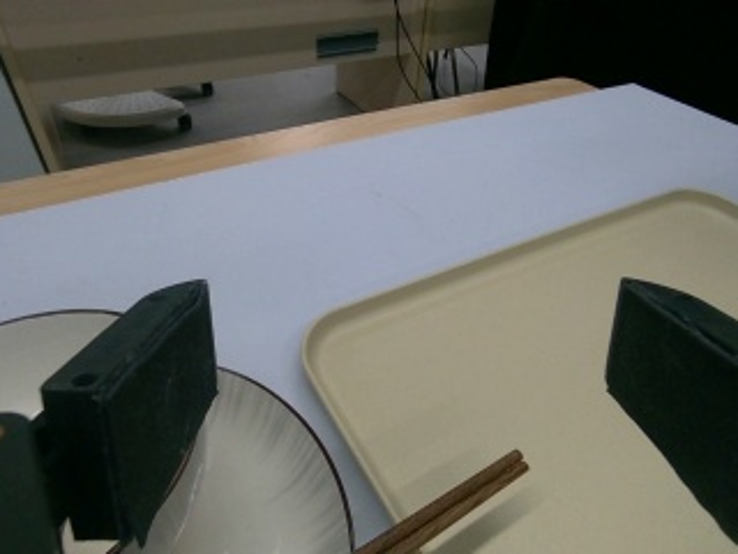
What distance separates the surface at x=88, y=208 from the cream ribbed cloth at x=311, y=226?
No cream ribbed cloth in view, so I can't say.
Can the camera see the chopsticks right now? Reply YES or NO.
YES
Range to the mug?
I can't answer that: there isn't a mug in the photo.
